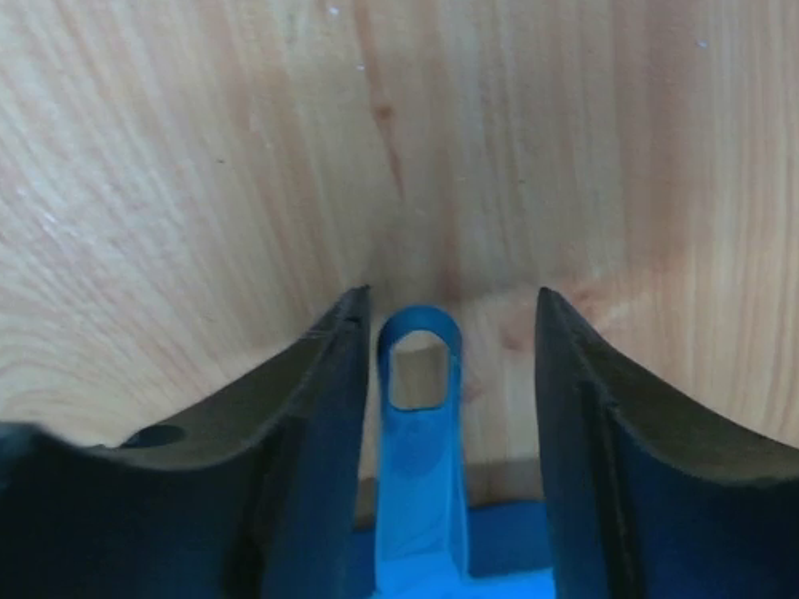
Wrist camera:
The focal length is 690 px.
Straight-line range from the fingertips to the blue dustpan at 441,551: 6 cm.
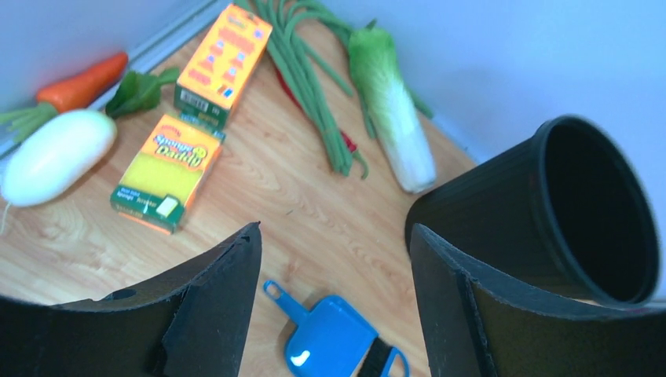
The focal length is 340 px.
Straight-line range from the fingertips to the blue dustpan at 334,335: 38 cm.
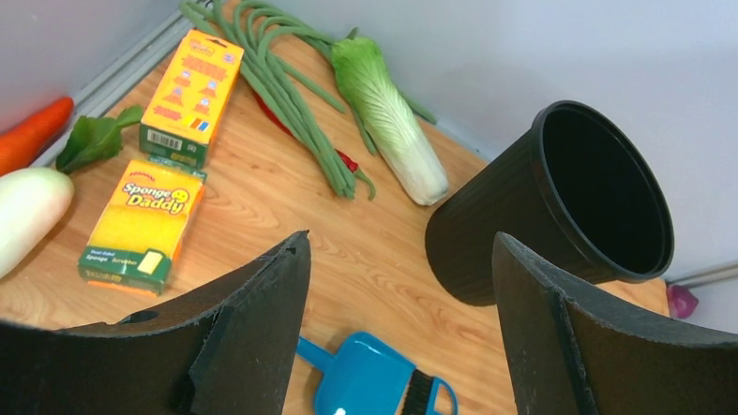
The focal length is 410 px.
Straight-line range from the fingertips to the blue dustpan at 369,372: 42 cm.
